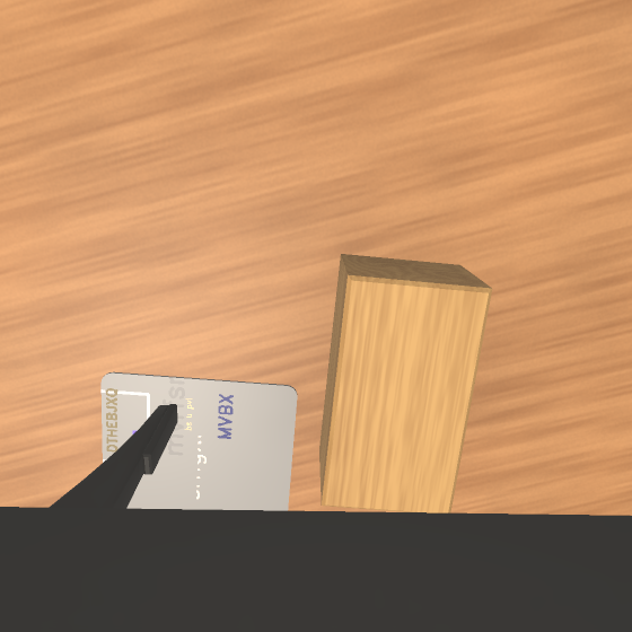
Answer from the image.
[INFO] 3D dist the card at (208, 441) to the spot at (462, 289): 8.4 cm
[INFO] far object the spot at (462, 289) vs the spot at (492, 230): the spot at (492, 230)
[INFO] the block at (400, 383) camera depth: 12.8 cm
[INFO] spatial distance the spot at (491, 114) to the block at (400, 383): 7.0 cm
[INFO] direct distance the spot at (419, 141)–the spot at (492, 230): 3.0 cm
